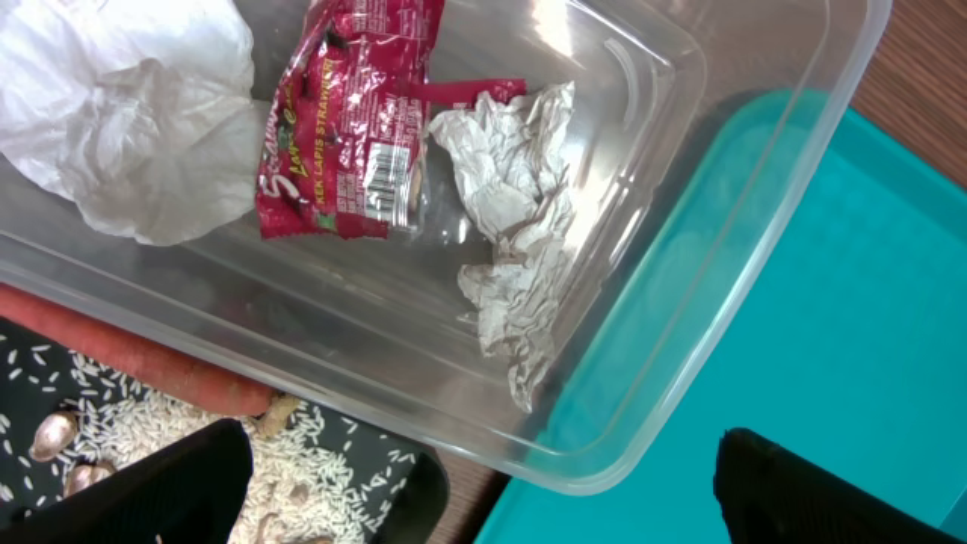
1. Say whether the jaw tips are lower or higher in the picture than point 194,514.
higher
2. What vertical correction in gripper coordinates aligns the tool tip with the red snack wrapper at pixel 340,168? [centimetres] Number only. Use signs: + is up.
2.2
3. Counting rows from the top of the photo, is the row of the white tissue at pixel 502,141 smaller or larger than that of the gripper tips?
smaller
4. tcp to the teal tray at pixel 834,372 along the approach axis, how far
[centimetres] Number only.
16.0
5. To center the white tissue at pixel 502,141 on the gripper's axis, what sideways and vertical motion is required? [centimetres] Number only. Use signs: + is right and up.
[0.8, 3.1]
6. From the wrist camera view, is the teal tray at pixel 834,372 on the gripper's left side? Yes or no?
no
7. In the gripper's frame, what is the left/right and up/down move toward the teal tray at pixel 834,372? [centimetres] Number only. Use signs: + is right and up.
[20.5, -10.5]
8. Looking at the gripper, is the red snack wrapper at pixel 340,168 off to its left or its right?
left
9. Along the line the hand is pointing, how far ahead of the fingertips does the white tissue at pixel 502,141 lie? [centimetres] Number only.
14.2
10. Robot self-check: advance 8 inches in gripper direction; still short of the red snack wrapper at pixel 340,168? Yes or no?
no
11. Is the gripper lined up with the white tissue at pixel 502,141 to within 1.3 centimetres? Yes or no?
no
